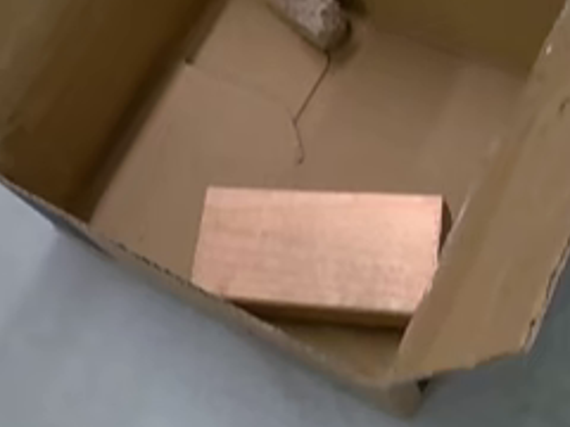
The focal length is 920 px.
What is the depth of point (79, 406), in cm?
51.8
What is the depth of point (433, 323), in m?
0.359
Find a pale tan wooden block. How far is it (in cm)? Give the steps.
Pixel: (331, 255)
Edges: (315, 316), (320, 193)
Apparent span = √((320 − 315)² + (316 − 193)²) = 123 px
Actual span ≈ 6.4 cm
Depth = focal length × actual span / apparent span = 920 × 6.4 / 123 = 47.9 cm
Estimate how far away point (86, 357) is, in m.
0.528
